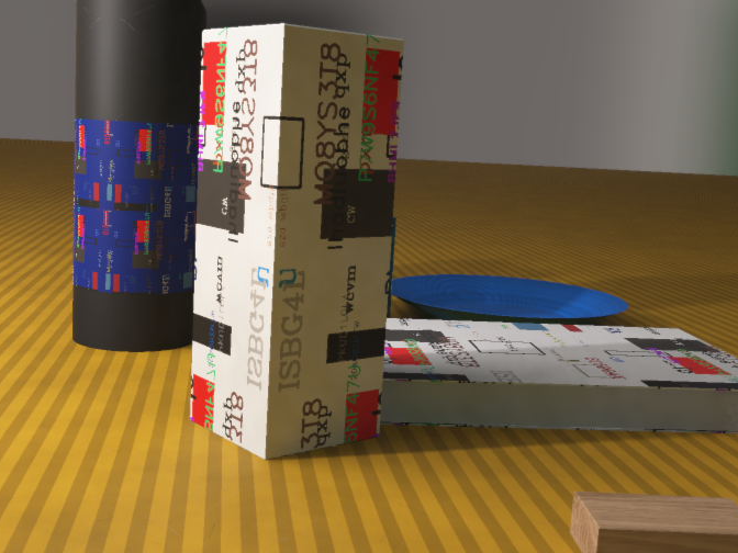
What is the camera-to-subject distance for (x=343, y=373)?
1.601ft

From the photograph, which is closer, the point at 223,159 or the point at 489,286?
the point at 223,159

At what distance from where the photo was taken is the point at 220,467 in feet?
1.483

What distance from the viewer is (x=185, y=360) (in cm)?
64.7

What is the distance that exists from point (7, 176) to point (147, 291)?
175.5 centimetres

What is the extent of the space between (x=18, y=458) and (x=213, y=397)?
99 millimetres

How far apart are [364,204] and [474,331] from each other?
0.216 metres

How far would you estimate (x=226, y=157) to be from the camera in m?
0.476

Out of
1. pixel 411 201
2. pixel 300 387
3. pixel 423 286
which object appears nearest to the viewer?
pixel 300 387

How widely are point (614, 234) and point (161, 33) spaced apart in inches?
47.25

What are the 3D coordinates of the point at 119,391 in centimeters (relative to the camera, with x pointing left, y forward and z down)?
(14.6, 56.6, 6.7)

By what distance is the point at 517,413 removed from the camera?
0.543 m

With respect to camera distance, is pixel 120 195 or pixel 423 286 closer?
pixel 120 195

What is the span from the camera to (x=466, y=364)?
57.3 centimetres

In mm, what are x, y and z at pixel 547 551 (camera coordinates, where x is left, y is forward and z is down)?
(-70, 384, 108)

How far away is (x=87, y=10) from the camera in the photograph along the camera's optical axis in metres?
0.635

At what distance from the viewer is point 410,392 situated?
0.534m
